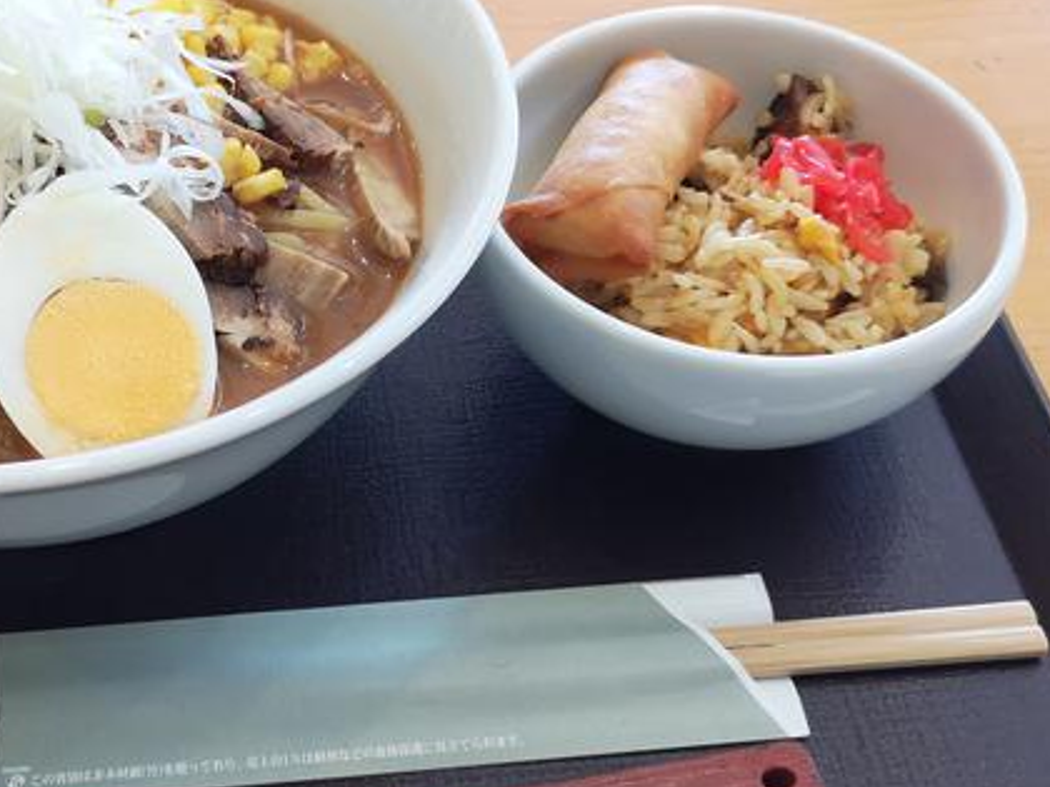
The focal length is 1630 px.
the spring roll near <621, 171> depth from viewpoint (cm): 36.4
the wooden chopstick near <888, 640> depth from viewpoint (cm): 33.0
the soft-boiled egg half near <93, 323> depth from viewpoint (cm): 33.3
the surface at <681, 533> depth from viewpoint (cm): 35.3
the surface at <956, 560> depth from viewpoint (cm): 35.0
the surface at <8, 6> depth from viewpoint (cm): 34.9
